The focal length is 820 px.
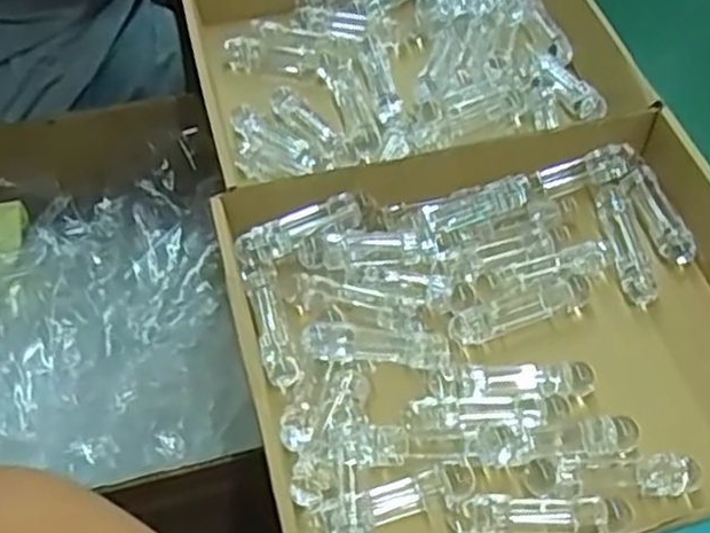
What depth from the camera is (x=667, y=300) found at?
20.96 inches

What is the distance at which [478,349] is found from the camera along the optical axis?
19.94 inches

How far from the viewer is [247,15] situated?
740mm

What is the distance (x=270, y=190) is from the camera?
21.50 inches

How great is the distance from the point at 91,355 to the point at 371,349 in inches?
11.43

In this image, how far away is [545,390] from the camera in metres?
0.470

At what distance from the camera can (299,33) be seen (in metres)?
0.708

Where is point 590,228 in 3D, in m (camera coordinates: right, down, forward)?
(0.163, -0.026, 0.564)

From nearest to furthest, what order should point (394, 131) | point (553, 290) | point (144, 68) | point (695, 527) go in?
point (695, 527)
point (553, 290)
point (394, 131)
point (144, 68)

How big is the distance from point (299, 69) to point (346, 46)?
1.70 inches

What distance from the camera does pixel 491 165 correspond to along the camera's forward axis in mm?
562

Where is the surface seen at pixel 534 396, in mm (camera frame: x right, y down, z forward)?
(105, 75, 469)

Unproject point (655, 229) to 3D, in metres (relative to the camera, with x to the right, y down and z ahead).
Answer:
(0.206, -0.025, 0.554)

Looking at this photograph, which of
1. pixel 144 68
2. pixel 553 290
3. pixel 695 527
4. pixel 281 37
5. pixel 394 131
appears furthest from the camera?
pixel 144 68

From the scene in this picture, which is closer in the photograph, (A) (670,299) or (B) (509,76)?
(A) (670,299)

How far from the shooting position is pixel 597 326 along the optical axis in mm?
523

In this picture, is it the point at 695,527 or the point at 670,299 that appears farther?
the point at 670,299

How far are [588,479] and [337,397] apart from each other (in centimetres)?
15.0

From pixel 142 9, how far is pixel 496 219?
62.6cm

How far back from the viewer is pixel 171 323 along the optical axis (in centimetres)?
68.8

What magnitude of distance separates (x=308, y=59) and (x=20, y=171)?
13.98 inches

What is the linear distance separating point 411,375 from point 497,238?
11.9 cm

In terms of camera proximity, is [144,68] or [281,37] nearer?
[281,37]
